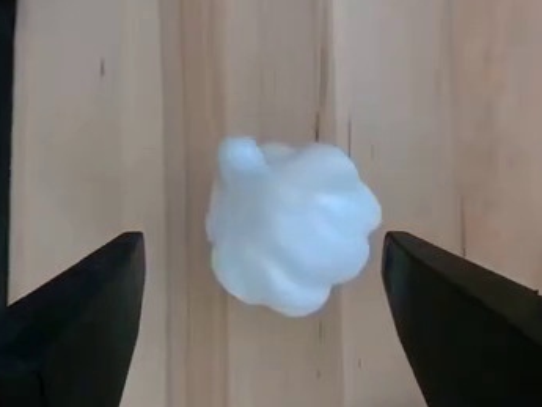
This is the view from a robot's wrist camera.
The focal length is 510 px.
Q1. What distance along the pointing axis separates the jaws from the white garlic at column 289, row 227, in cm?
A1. about 4.1 centimeters

